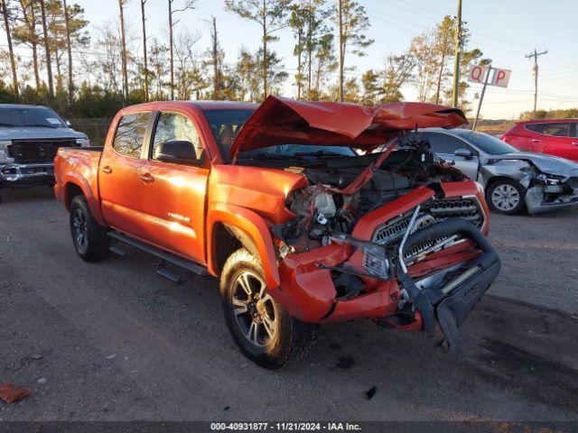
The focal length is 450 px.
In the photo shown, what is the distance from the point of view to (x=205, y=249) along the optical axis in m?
3.69

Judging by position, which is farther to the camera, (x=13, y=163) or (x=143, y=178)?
(x=13, y=163)

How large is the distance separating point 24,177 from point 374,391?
9.18 m

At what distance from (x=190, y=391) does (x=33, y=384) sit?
1.09m

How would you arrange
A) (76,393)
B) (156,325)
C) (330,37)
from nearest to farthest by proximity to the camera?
(76,393)
(156,325)
(330,37)

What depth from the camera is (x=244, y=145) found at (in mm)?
3545

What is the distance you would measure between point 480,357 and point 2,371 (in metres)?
3.50

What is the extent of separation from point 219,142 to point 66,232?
4784 millimetres

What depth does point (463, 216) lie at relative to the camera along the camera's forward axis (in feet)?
11.7

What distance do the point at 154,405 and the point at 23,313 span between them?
7.03 ft

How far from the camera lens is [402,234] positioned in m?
3.04

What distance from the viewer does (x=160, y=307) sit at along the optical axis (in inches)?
173

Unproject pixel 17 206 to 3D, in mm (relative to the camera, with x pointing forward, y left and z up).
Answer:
(9633, 5763, 221)

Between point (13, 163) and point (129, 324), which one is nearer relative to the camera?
point (129, 324)

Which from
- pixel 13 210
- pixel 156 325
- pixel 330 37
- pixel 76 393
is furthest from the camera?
pixel 330 37

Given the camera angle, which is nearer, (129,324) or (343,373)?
(343,373)

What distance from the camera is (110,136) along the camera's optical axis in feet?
17.4

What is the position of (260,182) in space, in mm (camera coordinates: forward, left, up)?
(3039, 191, 227)

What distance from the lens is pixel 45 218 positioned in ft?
27.6

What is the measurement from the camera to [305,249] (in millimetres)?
2764

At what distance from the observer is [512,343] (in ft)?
11.8

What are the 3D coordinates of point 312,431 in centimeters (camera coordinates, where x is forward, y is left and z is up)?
(266, -14, -126)

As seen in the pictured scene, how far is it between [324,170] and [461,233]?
43.6 inches
